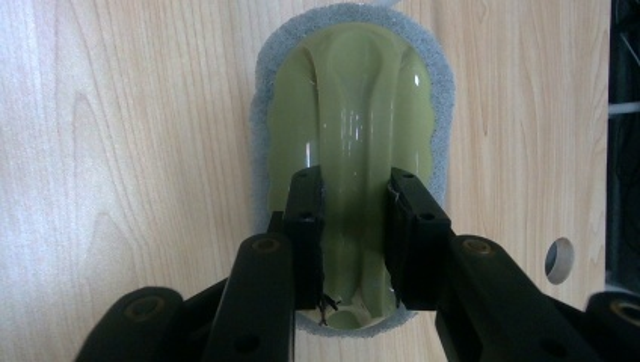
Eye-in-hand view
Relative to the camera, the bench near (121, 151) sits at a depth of 0.168 m.
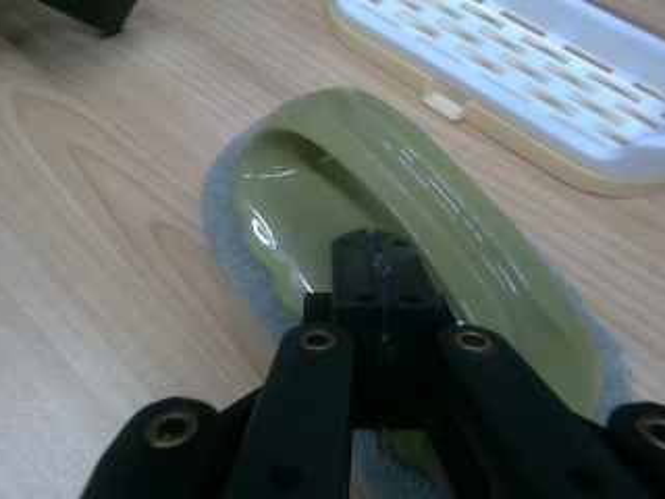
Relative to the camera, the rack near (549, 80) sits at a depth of 0.183 m.
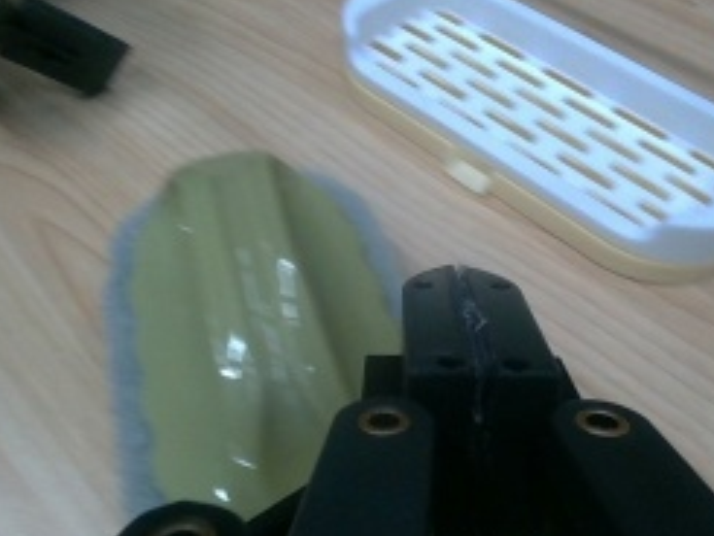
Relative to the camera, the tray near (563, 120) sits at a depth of 0.226 m.
